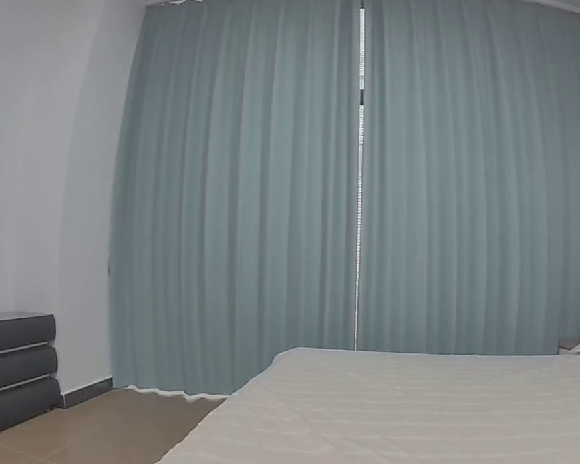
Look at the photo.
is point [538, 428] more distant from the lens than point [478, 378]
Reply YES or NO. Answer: NO
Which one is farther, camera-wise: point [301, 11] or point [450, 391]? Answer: Point [301, 11]
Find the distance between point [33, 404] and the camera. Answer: ~148.3 cm
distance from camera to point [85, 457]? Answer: ~113.1 cm
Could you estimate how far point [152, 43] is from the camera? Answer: ~250.9 cm
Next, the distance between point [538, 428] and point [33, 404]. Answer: ~220.5 cm
